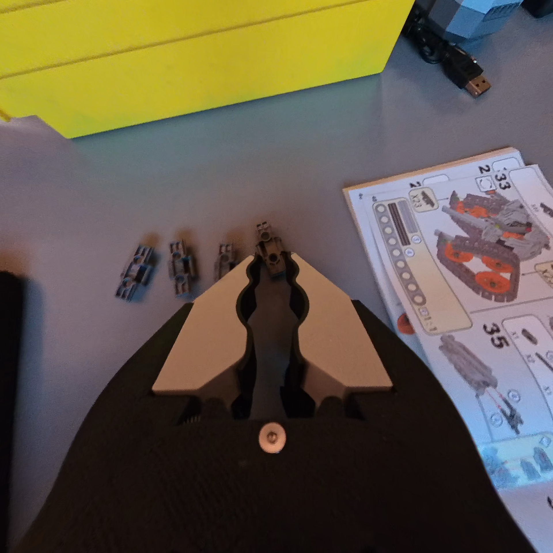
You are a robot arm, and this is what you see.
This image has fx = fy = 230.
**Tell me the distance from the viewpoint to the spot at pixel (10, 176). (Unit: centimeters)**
About 18.4 cm from the camera.

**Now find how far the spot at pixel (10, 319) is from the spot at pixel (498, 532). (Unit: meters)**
Straight line: 0.234 m.

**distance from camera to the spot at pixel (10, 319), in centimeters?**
I'd say 14.7 cm.

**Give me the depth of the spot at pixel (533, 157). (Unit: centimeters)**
The spot at pixel (533, 157) sits about 16.4 cm away.

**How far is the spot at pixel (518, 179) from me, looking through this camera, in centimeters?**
About 15.9 cm.

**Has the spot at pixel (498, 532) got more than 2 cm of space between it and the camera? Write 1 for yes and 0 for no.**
1

